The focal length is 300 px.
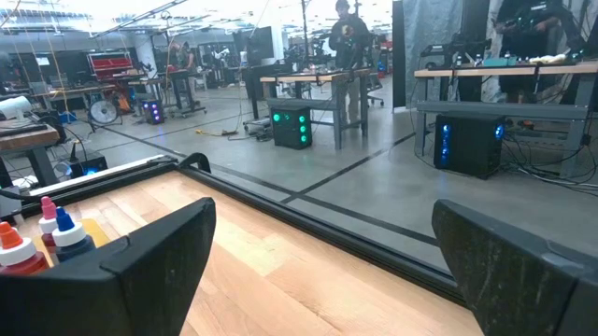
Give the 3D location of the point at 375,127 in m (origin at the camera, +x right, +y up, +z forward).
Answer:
(1.027, 0.544, 4.036)

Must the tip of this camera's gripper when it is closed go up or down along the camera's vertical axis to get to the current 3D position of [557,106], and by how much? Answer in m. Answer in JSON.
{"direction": "up", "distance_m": 0.452}

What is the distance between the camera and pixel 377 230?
72.76 inches

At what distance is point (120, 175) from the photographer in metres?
0.72

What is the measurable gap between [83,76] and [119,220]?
5.06 meters

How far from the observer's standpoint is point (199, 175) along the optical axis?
679mm

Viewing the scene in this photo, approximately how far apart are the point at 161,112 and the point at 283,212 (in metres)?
5.18

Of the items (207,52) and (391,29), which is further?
(207,52)

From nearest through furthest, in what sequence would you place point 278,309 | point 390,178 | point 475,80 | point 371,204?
point 278,309
point 371,204
point 390,178
point 475,80

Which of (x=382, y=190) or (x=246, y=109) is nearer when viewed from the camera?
(x=382, y=190)

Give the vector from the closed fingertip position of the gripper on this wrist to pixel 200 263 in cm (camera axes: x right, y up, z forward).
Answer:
(-4.1, -1.1, -1.6)

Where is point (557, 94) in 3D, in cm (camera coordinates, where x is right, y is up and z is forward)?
(206.3, 58.4, 238.0)

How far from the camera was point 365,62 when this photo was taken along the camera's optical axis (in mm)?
3472

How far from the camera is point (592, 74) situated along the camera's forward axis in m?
2.00

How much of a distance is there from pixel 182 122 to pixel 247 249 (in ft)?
16.11

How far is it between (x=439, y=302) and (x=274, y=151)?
3241 millimetres

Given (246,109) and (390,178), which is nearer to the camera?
(390,178)

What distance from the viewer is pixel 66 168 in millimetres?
2210

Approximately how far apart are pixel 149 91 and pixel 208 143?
1895 mm

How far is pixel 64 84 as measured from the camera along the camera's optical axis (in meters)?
4.23

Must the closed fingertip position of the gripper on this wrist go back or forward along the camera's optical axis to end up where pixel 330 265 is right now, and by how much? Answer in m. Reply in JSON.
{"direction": "forward", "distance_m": 0.257}

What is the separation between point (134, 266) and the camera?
0.202 feet

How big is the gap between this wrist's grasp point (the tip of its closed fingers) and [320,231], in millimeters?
317

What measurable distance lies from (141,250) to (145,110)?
558.1 cm

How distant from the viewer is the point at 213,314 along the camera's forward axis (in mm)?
314

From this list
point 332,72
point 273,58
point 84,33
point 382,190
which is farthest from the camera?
point 84,33

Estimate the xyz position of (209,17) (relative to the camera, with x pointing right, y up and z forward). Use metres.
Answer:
(-1.390, 2.375, 4.726)
